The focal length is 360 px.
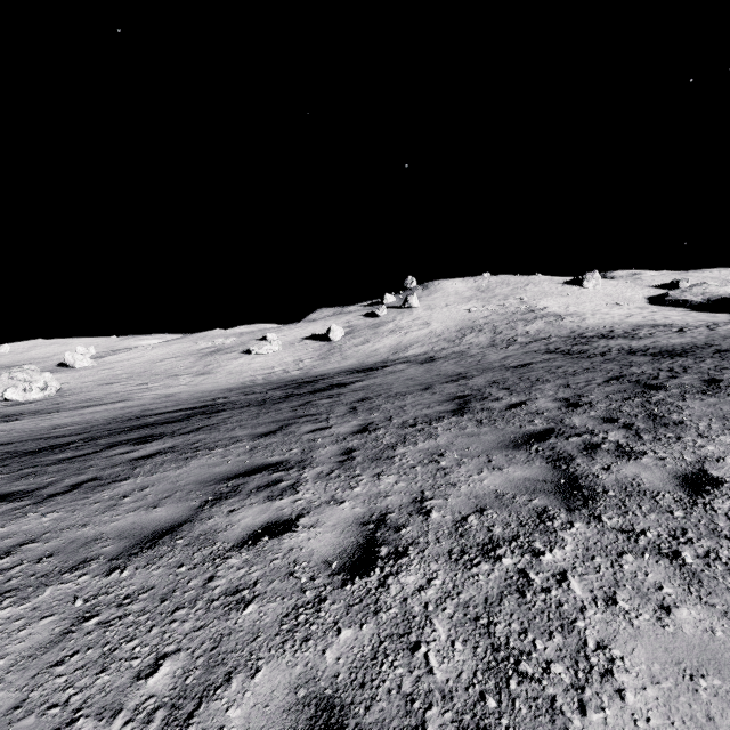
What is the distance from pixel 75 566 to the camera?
3.21m

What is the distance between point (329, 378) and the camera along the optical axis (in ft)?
76.5

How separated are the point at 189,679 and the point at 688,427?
6.19m

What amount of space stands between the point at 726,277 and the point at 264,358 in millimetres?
91820

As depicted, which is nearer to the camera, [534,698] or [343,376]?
[534,698]

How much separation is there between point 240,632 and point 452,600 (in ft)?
4.46

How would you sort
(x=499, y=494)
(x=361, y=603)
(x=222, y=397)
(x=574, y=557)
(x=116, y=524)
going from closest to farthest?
1. (x=361, y=603)
2. (x=574, y=557)
3. (x=499, y=494)
4. (x=116, y=524)
5. (x=222, y=397)

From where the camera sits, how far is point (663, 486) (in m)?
3.49

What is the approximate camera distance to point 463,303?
197 feet

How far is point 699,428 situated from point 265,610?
18.9 feet

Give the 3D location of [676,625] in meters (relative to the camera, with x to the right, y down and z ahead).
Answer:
(1.71, 1.43, 2.00)

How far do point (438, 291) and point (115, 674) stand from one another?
7777 centimetres

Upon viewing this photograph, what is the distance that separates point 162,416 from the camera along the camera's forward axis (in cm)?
1367

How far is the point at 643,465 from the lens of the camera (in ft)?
13.0

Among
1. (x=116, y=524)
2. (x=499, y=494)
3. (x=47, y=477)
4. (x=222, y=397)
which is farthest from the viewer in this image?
(x=222, y=397)

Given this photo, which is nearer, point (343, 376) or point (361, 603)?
point (361, 603)

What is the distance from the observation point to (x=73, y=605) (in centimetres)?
270

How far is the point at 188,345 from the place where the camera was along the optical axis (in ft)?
177

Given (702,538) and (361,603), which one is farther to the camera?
(702,538)

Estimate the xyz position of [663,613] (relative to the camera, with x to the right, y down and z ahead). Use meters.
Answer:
(1.71, 1.42, 2.09)

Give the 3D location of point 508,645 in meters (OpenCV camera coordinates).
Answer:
(0.79, 1.54, 2.01)

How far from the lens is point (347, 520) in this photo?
3529mm

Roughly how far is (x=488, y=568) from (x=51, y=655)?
2.87m
